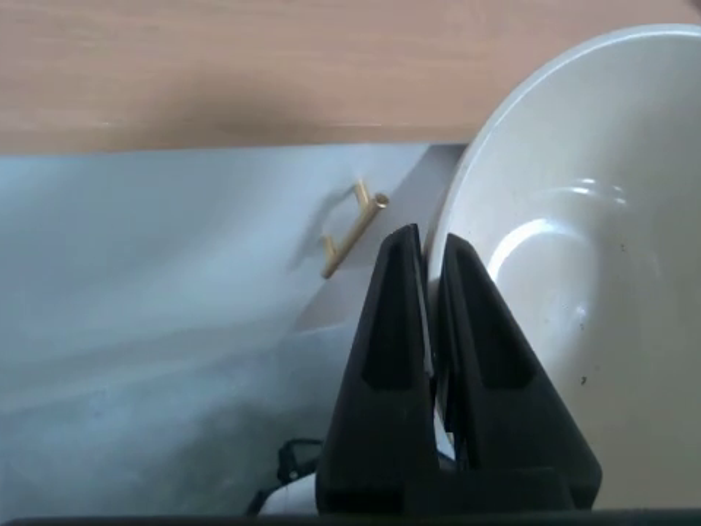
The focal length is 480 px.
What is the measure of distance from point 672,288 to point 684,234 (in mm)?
21

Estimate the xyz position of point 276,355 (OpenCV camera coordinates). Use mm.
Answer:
(-142, 180, 943)

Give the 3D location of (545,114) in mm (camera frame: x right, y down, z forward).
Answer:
(58, -44, 138)

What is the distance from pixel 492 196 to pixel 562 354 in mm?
69

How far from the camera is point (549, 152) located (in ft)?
0.50

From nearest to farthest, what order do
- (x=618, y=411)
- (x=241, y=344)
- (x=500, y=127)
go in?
(x=500, y=127), (x=618, y=411), (x=241, y=344)

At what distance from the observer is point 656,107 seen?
0.14m

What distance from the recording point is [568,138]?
0.490ft

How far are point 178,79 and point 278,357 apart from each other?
2.590ft

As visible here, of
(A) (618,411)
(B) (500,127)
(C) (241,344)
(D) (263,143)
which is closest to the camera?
(B) (500,127)

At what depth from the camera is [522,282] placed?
171 millimetres

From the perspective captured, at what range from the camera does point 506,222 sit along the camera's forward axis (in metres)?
0.16

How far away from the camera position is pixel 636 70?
13.0cm

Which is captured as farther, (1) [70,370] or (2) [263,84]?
(1) [70,370]

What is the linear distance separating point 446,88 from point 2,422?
0.83m

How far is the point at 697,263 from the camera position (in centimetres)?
16.5

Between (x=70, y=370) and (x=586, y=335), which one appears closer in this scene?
(x=586, y=335)

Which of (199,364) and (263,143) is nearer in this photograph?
(263,143)

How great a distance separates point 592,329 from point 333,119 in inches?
5.59

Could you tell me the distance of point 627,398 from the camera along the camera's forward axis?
166 mm

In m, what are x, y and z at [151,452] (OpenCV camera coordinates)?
(-0.329, 0.314, 0.814)

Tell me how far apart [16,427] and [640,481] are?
0.88 meters

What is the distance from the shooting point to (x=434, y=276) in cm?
10.7
